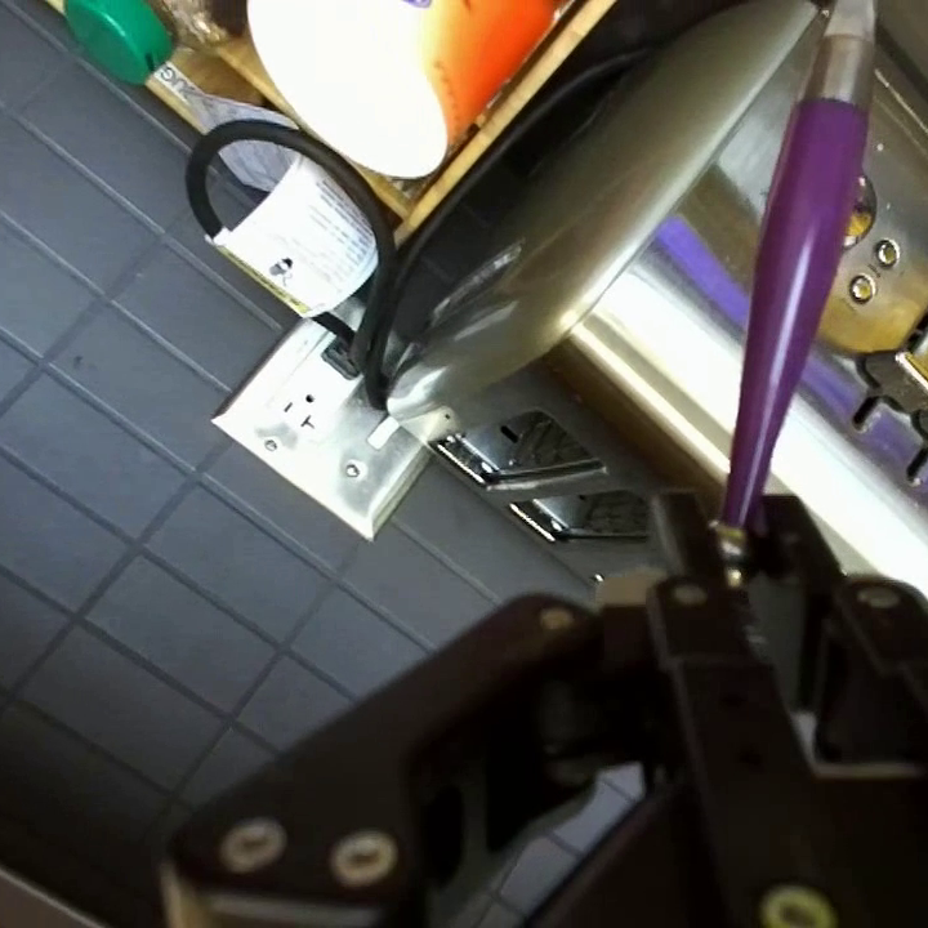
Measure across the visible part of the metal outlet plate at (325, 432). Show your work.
True size: about 11.3 cm
Edge pixels: (258, 368), (409, 486)
Apparent size = sqrt((409 - 258)^2 + (486 - 368)^2) = 192 px
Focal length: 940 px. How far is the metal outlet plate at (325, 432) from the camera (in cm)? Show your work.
Depth = focal length * true size / apparent size = 940 * 11.3 / 192 = 55.3 cm
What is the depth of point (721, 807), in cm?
8.2
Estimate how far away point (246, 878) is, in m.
0.08
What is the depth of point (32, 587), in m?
0.50
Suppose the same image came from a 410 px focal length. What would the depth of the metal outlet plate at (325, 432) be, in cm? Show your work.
Depth = focal length * true size / apparent size = 410 * 11.3 / 192 = 24.1 cm
